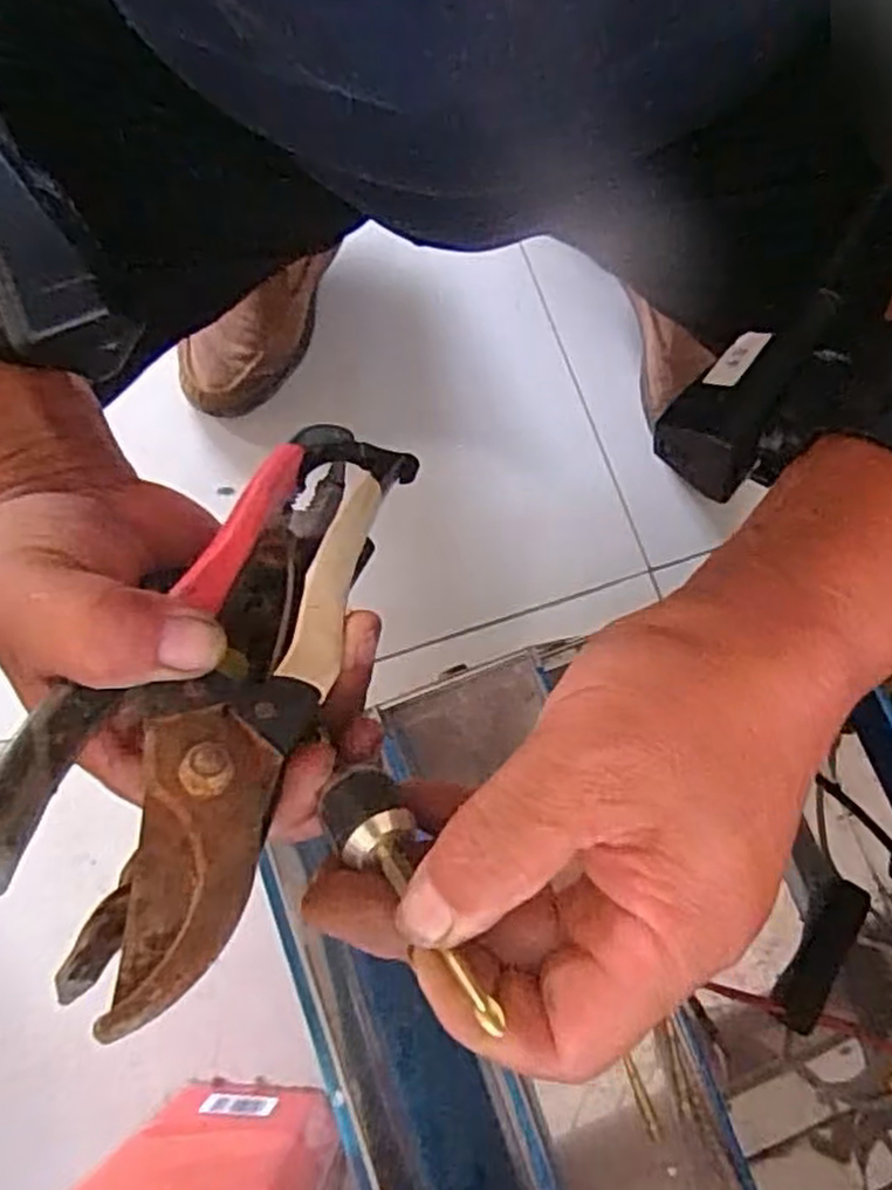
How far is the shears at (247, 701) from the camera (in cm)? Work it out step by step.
Edges: (338, 428), (103, 1045)
Real span across the view ≈ 18.0 cm
Span in the image = √((338 − 103)² + (1045 − 428)²) = 660 px
Focal length ≈ 830 px
Distance = focal length × real span ÷ span in the image = 830 × 18.0 ÷ 660 = 22.6 cm
